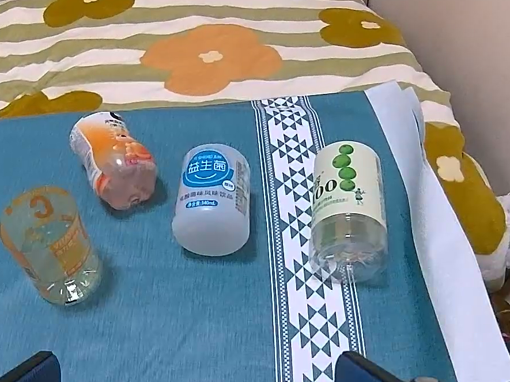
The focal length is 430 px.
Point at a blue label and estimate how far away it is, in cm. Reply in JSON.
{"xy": [208, 169], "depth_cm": 33.3}
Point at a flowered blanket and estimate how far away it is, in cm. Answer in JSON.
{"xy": [195, 36], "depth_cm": 89.5}
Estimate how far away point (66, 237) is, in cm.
28.5
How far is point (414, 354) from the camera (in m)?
0.29
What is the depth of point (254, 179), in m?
0.41
